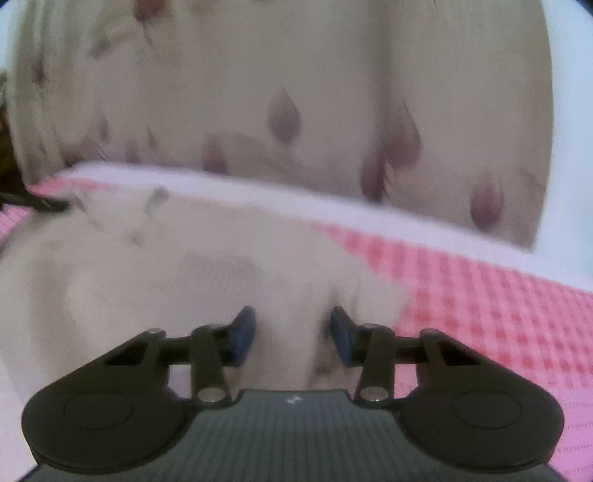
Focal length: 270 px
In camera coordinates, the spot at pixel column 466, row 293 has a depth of 9.0 inches.
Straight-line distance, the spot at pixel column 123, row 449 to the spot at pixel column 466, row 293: 10.9 inches.
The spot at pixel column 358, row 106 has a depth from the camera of 13.2 inches.
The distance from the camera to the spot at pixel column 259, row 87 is 14.7 inches.
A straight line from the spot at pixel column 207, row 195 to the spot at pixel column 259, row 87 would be 7.3 inches long.
